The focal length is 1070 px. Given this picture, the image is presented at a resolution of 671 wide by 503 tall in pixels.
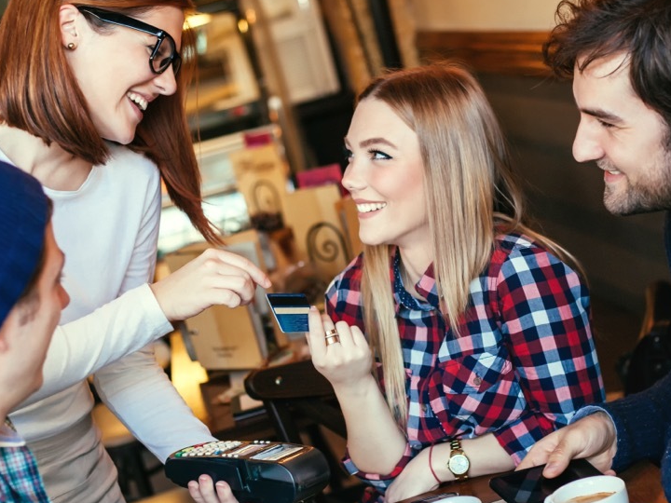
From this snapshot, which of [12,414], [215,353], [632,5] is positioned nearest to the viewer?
[632,5]

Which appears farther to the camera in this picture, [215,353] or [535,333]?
[215,353]

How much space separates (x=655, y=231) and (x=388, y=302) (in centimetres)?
95

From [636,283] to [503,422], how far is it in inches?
44.2

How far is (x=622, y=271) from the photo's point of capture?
9.95 feet

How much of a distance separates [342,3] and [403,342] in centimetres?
465

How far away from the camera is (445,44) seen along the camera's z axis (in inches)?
199

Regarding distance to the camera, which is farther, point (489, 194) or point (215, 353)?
point (215, 353)

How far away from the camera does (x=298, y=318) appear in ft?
5.96

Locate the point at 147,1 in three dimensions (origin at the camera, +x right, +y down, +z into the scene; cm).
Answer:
(-34, -45, 195)

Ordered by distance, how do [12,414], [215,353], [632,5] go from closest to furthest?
[632,5], [12,414], [215,353]

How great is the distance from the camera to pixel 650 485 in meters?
1.50

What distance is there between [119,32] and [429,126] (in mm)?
598

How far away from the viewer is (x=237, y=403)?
268 cm

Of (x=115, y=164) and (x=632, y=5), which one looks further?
(x=115, y=164)

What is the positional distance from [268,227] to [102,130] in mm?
1538

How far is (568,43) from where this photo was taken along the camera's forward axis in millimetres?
1758

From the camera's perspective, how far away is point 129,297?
180 centimetres

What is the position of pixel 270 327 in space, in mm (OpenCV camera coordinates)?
(-184, 217, 3070)

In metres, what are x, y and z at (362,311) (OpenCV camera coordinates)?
(0.06, 0.12, 2.19)

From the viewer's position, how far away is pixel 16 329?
1.14 m

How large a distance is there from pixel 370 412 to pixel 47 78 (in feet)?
2.73

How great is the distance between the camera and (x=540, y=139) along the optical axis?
3.50 meters
